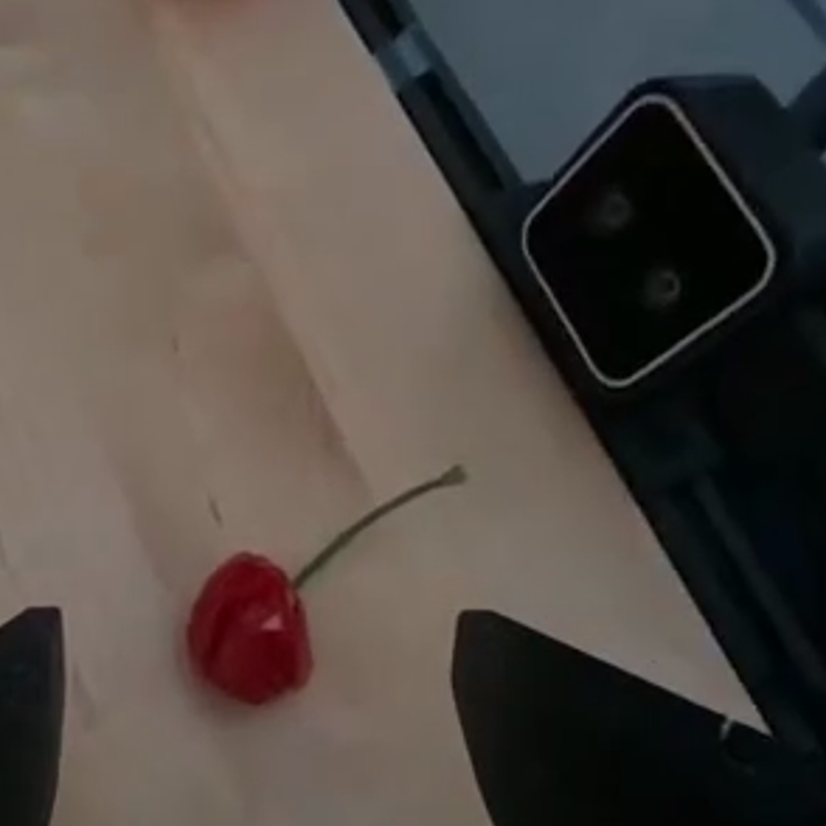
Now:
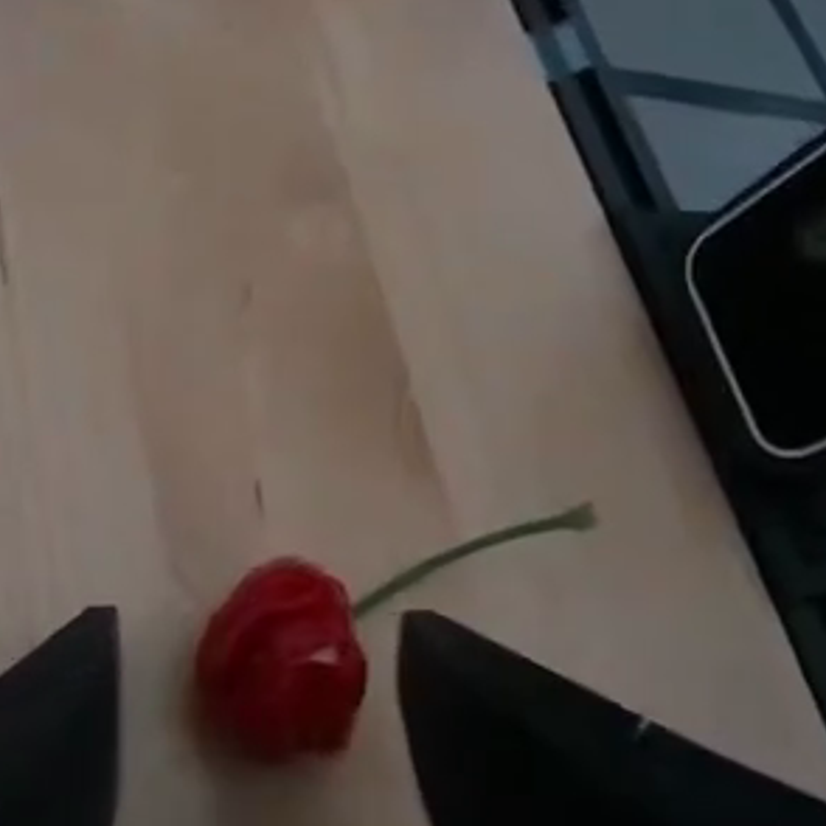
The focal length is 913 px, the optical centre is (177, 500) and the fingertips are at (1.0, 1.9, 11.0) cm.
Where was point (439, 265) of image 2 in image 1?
[327, 283]
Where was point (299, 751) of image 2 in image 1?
[274, 692]
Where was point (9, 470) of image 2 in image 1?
[23, 527]
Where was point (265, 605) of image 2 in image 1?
[228, 593]
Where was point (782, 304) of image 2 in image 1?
[594, 265]
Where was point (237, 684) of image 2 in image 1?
[219, 653]
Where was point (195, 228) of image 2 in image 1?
[124, 299]
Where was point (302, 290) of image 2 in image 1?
[218, 331]
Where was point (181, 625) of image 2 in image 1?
[171, 616]
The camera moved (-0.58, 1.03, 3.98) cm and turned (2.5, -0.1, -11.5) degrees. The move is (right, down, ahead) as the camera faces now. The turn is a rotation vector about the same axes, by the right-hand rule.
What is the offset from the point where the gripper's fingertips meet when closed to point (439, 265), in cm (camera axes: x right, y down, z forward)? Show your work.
Match in image 1: (327, 283)
Lens distortion: small
With the camera's turn undone = (327, 283) rotated by (-2.5, 0.1, 11.5) degrees = (363, 358)
Shift in y = 358 - 265 = 93 px
Pixels from centre = 358 - 500 = -142 px
Depth = (focal length · move down - pixels from centre · move ahead) / shift = (913 · 1.03 - (-142) · 3.98) / 93 = (940.39 - (-565.16)) / 93 = 1505.55 / 93 = 16.2 cm
Right of the camera = (x - centre x) · depth / focal length = (439 - 177) · 16.2 / 913 = 4.6 cm
Down from the camera = (y - centre y) · depth / focal length = (265 - 500) · 16.2 / 913 = -4.2 cm
From the fingertips = (right, down, depth) - fingertips = (4.6, -4.2, 16.2) - (1.0, 1.9, 11.0) = (3.6, -6.1, 5.2) cm
Between the fingers? no
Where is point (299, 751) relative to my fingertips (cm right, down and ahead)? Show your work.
Match in image 1: (274, 692)
Lens distortion: small
With the camera's turn undone = (274, 692) rotated by (-2.5, 0.1, 11.5) degrees = (232, 750)
Shift in x = 232 - 299 = -67 px
Pixels from centre = 232 - 177 = 55 px
Depth = (focal length · move right - pixels from centre · move ahead) / shift = (913 · (-0.58) - 55 · 3.98) / (-67) = (-529.54 - 218.9) / (-67) = -748.44 / (-67) = 11.2 cm
Right of the camera = (x - centre x) · depth / focal length = (299 - 177) · 11.2 / 913 = 1.5 cm
Down from the camera = (y - centre y) · depth / focal length = (751 - 500) · 11.2 / 913 = 3.1 cm
From the fingertips = (right, down, depth) - fingertips = (1.5, 3.1, 11.2) - (1.0, 1.9, 11.0) = (0.5, 1.2, 0.2) cm
Between the fingers? maybe
